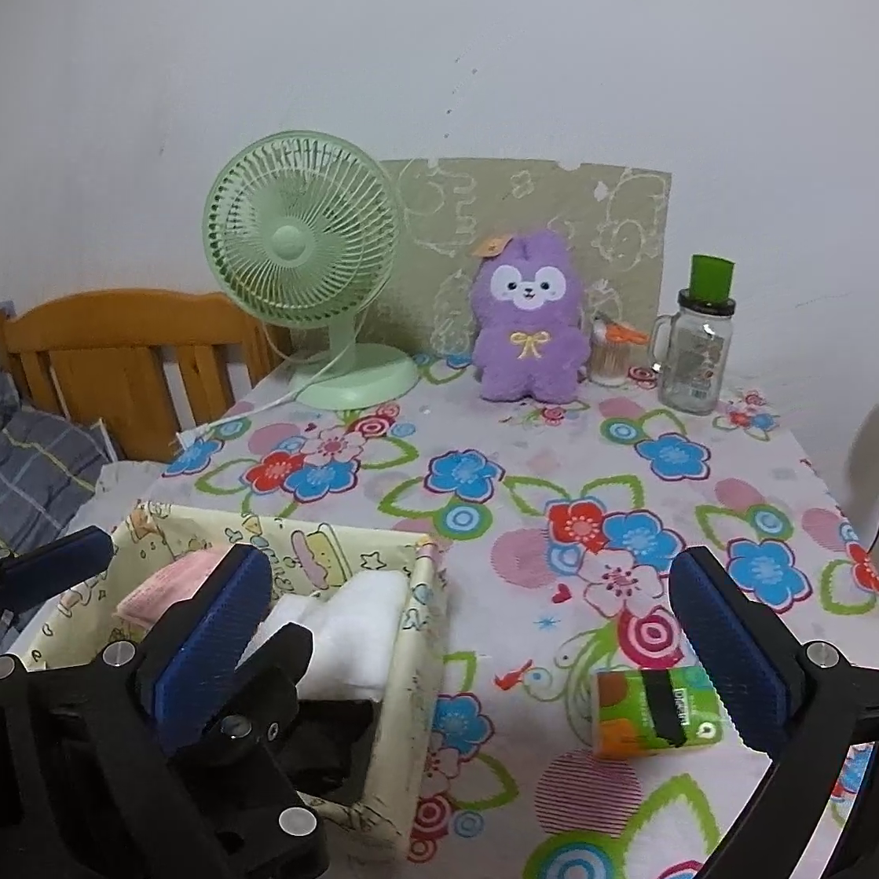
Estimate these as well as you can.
Could you tell me whether the purple plush toy would fit into a gap 50 millimetres wide?
Nope
distance the desk fan at (300, 227) and the purple plush toy at (532, 347)
Use millimetres.
Around 289 millimetres.
Depth to the purple plush toy, please. Use millimetres.
555 millimetres.
Please report the distance between the lens and the desk fan at (300, 227). Use millimetres.
Maybe 425 millimetres.
